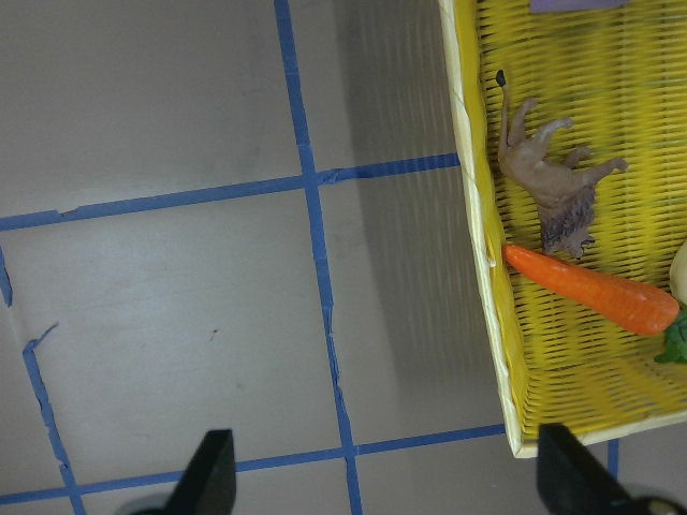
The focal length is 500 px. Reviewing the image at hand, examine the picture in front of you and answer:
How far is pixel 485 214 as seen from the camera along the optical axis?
325 mm

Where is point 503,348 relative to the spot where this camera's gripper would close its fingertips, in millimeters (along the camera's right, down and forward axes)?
(96, 3, 178)

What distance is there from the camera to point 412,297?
15.68 inches

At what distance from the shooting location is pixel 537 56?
1.153ft

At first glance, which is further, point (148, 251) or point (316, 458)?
point (316, 458)

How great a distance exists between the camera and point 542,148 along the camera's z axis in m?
0.343

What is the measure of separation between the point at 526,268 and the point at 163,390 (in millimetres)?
303

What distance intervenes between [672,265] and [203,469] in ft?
1.310

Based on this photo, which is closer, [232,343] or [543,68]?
[543,68]

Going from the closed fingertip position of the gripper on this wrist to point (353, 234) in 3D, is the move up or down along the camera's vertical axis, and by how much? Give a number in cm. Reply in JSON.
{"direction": "up", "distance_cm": 7.7}

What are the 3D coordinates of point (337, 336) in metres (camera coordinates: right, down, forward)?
(-0.006, 0.063, 0.404)

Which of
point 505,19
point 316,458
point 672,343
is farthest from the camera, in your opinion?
point 316,458

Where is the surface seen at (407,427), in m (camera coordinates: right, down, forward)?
(0.054, 0.145, 0.428)

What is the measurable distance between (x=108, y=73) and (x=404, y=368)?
0.315m

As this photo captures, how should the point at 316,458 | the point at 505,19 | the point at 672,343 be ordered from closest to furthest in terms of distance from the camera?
the point at 505,19 < the point at 672,343 < the point at 316,458

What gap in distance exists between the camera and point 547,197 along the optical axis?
34.7cm

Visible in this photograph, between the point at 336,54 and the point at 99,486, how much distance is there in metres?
0.409

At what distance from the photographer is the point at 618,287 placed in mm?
364

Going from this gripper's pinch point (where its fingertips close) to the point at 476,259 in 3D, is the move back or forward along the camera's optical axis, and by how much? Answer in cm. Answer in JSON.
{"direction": "forward", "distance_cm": 16.2}

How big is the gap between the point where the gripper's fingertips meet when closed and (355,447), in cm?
29.1

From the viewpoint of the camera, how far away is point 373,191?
14.80 inches

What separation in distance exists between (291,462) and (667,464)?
340 millimetres

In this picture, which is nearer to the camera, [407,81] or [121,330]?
[407,81]

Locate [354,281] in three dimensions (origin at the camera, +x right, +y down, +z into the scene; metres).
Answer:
(0.008, 0.018, 0.393)

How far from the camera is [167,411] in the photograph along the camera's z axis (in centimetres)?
41.6

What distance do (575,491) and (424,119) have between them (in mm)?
290

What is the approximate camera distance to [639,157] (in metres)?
0.373
